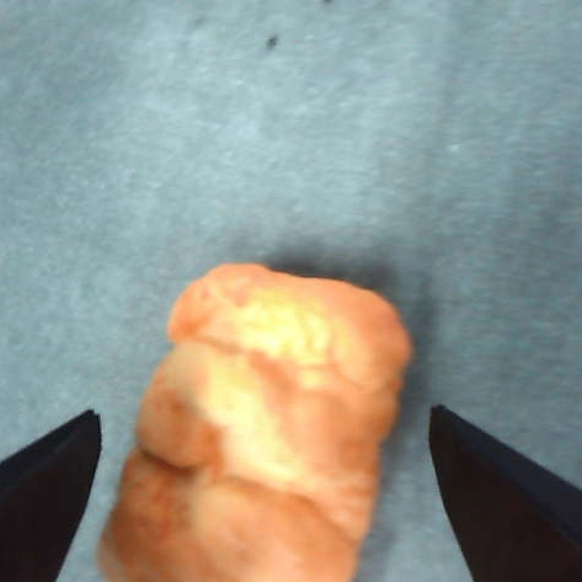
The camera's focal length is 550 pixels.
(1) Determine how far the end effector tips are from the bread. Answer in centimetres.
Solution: 1.3 centimeters
